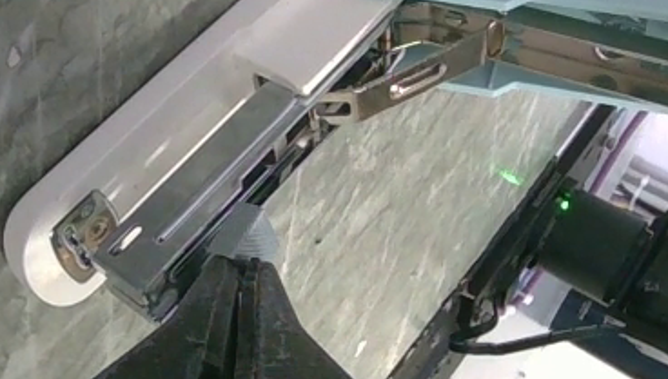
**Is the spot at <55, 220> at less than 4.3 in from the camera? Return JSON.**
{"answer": false}

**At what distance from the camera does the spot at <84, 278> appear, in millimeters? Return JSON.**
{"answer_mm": 153}

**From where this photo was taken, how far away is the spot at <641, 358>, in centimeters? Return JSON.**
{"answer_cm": 91.1}

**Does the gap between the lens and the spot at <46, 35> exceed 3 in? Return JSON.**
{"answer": true}

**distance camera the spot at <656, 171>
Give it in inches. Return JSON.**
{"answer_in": 33.2}

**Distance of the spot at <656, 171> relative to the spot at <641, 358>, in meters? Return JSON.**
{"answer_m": 0.220}

